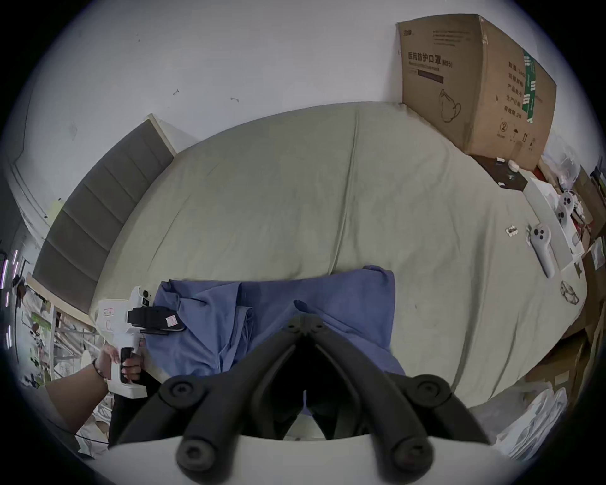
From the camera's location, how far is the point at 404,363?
168 mm

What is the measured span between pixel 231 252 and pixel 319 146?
392 millimetres

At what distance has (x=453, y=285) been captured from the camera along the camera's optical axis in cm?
20.3

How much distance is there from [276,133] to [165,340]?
2.430ft

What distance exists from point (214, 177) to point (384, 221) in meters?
0.53

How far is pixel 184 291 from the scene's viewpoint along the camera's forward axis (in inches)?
11.26

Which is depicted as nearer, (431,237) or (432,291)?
(432,291)

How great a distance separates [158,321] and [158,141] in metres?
1.24

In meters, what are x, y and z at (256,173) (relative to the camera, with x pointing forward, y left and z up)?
(0.467, 0.129, 0.195)

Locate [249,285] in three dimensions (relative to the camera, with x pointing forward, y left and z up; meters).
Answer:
(0.272, 0.085, -0.068)

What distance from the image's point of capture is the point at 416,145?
415 mm

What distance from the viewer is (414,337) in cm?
18.4

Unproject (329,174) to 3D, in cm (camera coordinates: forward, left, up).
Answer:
(39.4, -6.3, 15.8)

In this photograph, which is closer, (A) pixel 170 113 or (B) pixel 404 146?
(B) pixel 404 146

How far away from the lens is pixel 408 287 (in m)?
0.22

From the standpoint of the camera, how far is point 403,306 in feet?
0.69

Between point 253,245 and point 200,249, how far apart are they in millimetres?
137

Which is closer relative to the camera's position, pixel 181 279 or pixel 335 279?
pixel 335 279

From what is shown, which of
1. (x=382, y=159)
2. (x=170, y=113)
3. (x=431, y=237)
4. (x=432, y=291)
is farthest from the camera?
(x=170, y=113)

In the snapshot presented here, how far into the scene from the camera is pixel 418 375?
0.499 ft

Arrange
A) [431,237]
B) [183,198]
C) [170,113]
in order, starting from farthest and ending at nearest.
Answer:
[170,113], [183,198], [431,237]

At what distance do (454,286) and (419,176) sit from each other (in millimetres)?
263

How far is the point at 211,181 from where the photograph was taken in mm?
512
